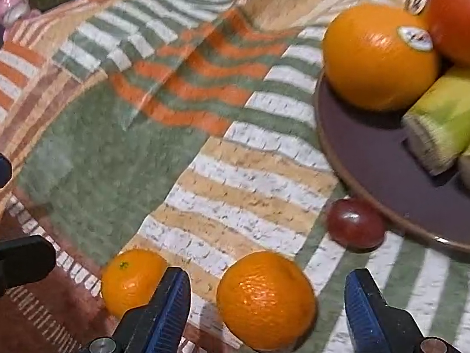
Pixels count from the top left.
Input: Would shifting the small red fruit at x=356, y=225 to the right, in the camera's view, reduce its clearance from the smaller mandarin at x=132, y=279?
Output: no
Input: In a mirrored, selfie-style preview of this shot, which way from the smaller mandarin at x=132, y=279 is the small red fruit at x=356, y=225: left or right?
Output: left
